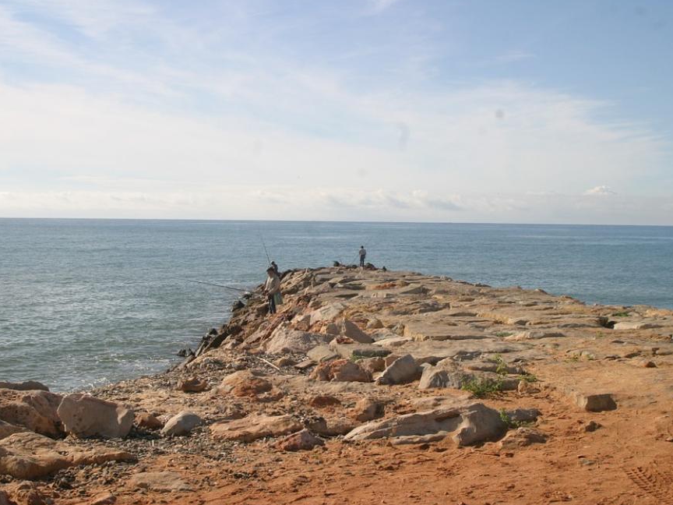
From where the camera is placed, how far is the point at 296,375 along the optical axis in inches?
382

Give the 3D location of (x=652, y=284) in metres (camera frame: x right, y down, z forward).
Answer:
(19.08, 1.96, 42.05)

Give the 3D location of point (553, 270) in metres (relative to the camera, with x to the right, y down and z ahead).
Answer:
(16.00, 1.30, 51.22)

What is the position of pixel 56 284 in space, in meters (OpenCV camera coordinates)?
(-14.30, 1.62, 35.01)

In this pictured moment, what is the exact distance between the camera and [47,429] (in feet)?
22.8

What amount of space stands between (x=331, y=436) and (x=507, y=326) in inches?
231

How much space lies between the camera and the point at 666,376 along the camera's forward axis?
7.72m

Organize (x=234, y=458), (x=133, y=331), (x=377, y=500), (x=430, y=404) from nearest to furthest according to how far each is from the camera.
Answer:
1. (x=377, y=500)
2. (x=234, y=458)
3. (x=430, y=404)
4. (x=133, y=331)

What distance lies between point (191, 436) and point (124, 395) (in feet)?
8.60

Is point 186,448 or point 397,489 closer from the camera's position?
point 397,489

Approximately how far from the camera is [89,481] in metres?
5.63

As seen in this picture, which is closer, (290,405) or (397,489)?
(397,489)

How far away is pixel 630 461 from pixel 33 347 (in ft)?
55.2

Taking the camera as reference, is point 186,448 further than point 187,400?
No

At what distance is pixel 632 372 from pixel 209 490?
204 inches

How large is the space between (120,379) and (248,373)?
6933mm

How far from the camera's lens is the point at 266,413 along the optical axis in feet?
24.7

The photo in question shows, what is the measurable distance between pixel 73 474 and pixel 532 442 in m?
3.97

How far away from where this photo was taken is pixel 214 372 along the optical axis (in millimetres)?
10391

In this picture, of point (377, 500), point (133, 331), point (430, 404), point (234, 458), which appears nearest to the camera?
point (377, 500)

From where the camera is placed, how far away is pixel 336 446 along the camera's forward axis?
21.2 ft

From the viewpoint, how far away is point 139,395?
907cm

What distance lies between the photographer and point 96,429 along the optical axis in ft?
22.6
